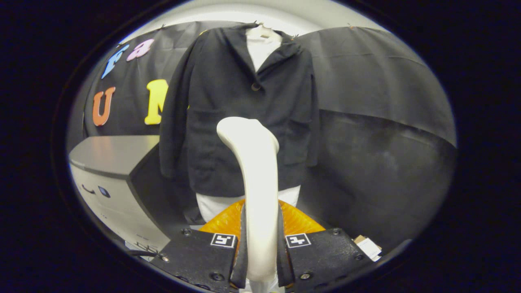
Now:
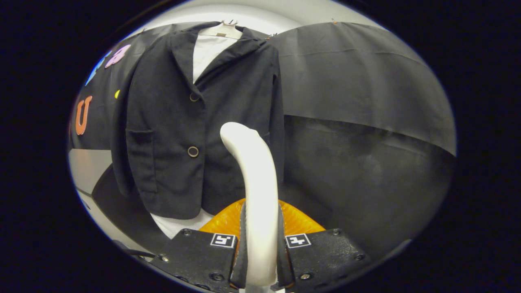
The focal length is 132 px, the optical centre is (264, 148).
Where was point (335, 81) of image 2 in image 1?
[357, 83]
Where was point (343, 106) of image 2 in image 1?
[364, 103]
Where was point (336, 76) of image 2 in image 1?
[358, 79]
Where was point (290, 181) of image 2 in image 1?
[321, 169]
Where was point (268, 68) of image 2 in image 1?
[307, 69]
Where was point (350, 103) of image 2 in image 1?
[369, 100]
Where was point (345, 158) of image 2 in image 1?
[367, 145]
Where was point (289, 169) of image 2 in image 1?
[319, 157]
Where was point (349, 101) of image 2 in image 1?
[369, 98]
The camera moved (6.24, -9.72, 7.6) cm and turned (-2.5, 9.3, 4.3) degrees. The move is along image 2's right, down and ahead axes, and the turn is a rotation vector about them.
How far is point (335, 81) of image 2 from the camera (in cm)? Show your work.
In image 1: (357, 83)
Lens distortion: too large to triangulate
Depth ≈ 35.6 cm
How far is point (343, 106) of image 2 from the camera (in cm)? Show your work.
In image 1: (364, 103)
Lens distortion: too large to triangulate
Depth ≈ 35.5 cm
